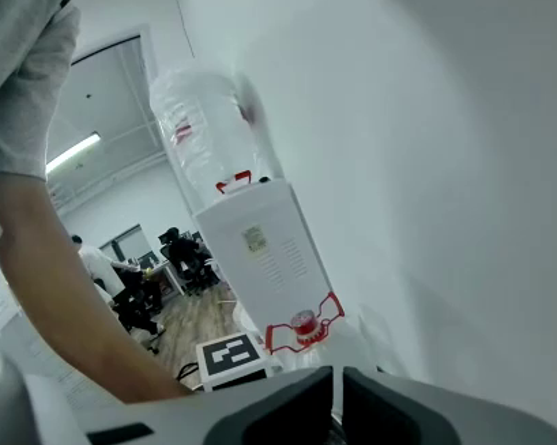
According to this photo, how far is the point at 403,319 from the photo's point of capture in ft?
1.217

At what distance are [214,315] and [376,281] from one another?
7.549ft

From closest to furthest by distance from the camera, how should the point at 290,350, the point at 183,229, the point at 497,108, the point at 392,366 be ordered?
1. the point at 497,108
2. the point at 290,350
3. the point at 392,366
4. the point at 183,229

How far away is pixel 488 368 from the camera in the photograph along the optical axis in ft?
0.586

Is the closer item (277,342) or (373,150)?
(373,150)

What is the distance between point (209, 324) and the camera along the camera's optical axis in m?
2.121

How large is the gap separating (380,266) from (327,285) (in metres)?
0.317

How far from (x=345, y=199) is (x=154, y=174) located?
4.662 m

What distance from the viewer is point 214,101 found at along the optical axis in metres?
0.628

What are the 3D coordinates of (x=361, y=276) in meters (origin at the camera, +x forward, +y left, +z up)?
(0.478, -0.207, -0.135)

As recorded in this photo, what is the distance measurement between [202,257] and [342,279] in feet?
10.787

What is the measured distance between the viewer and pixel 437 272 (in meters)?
0.261

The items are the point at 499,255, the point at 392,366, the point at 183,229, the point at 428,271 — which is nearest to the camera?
the point at 499,255

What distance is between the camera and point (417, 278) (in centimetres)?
30.5

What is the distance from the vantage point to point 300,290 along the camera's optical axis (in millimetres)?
648

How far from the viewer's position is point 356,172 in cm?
37.2

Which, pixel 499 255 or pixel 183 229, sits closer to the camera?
pixel 499 255

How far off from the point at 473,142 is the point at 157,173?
4.887m

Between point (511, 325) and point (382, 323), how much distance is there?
1.140 ft

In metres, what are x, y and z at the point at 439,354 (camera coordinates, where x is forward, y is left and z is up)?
(0.289, -0.333, -0.275)

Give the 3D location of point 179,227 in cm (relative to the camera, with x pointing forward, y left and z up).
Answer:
(421.7, 200.0, -5.8)

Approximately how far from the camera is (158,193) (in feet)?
13.660

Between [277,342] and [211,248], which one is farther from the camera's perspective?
[211,248]
